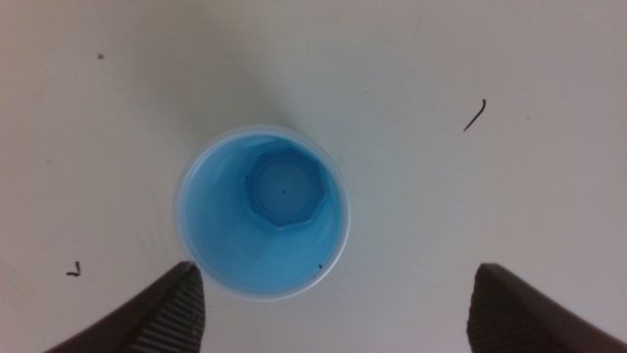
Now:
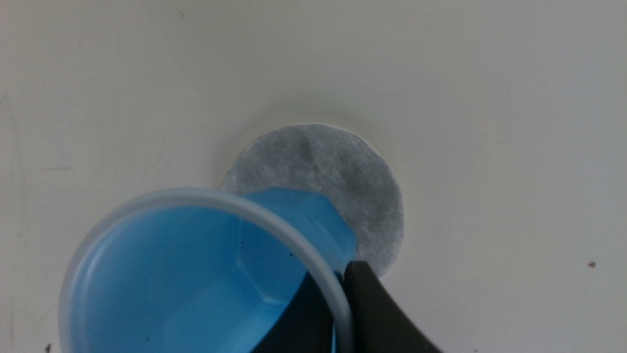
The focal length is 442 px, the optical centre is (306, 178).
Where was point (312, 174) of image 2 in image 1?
out of view
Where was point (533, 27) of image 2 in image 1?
out of view
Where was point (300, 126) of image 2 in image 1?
out of view
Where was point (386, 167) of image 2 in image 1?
out of view
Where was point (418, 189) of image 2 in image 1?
out of view
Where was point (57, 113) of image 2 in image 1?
out of view
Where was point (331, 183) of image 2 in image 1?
out of view
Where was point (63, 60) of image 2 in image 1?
out of view
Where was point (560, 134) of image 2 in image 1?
out of view
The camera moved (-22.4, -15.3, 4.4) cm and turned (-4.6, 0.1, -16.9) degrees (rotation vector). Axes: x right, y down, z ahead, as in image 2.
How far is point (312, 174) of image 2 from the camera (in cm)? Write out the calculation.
Match in image 1: out of view, so can't triangulate
Depth by eye ≈ 20.0 cm
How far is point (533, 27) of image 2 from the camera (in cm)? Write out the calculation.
Match in image 1: out of view, so can't triangulate
Depth by eye ≈ 18.7 cm
